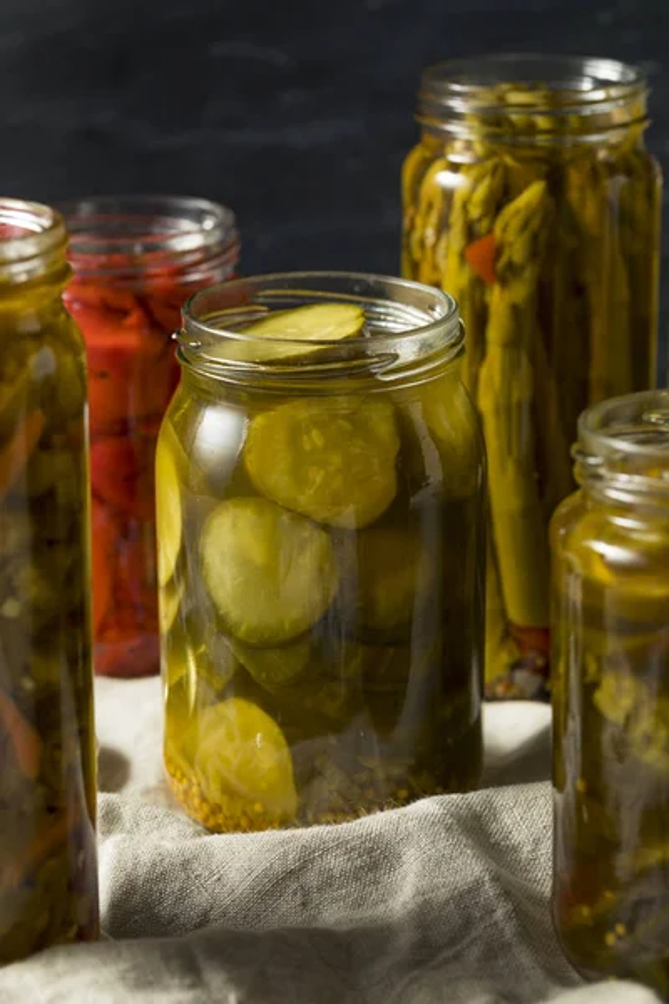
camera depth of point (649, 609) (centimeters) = 59
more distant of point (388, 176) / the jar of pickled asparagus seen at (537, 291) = point (388, 176)
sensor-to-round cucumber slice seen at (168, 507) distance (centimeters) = 69
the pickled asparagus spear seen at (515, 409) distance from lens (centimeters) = 75
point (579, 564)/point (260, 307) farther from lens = point (260, 307)
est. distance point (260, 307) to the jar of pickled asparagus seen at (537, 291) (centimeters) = 8
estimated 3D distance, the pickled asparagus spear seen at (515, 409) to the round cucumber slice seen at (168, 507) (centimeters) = 11
